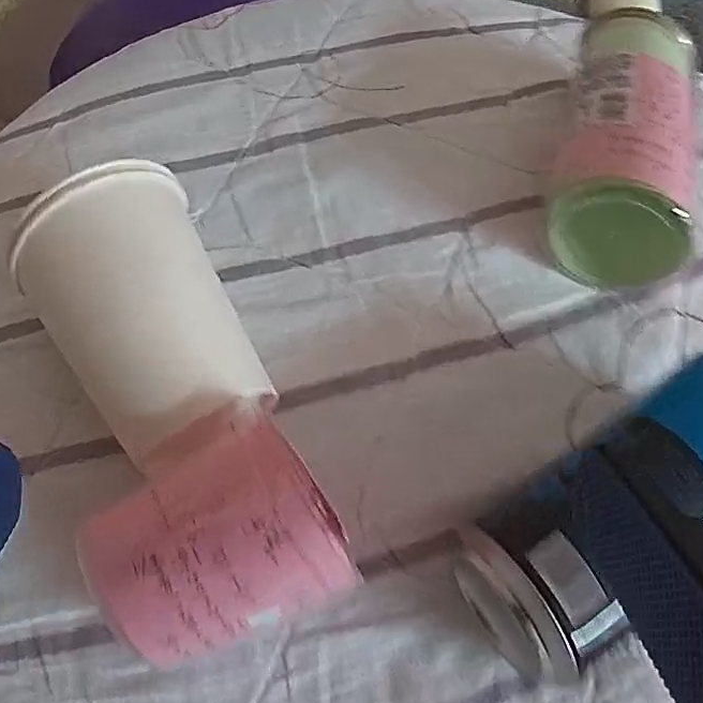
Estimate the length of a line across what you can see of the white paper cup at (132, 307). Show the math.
Real size: about 5.9 cm
Endpoints: (57, 348), (211, 265)
Size in pixels = sqrt((211 - 57)^2 + (348 - 265)^2) = 175 px
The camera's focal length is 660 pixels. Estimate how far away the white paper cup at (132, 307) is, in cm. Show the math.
Depth = focal length * real size / size in pixels = 660 * 5.9 / 175 = 22.3 cm
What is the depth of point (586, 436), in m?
0.224
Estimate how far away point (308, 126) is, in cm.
31.8
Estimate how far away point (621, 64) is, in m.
0.255
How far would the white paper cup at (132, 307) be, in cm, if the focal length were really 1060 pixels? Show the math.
Depth = focal length * real size / size in pixels = 1060 * 5.9 / 175 = 35.7 cm
